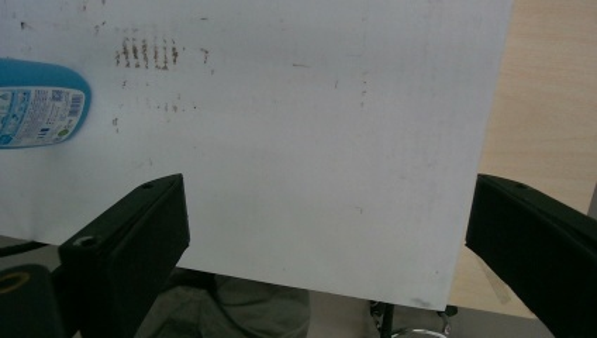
Question: I'd like to know the distance between the blue bottle near <38, 106> and the spot at pixel <478, 279>. Give it in centimeters. Roughly is fine.
Answer: 46 cm

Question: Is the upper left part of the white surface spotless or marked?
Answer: It is marked with small brown scuffs.

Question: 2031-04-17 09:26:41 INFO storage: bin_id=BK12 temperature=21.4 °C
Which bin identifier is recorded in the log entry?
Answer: The recorded bin identifier is BK12.

Question: From where this photo was taken, how far away is the blue bottle near <38, 106>? Give it in centimeters. Roughly is fine.
Answer: 28 cm

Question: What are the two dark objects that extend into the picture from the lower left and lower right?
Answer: They are the black jaws of a gripper.

Question: camera to the spot at pixel <303, 14> longer than camera to the spot at pixel <210, 176>?
Answer: no

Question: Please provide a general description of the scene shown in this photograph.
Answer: The photograph looks down on a large white surface, with a pale wooden surface visible along the right side. A blue bottle with a printed label is partly in view at the left. Some greyish-green fabric can be seen beyond the lower edge of the white surface.

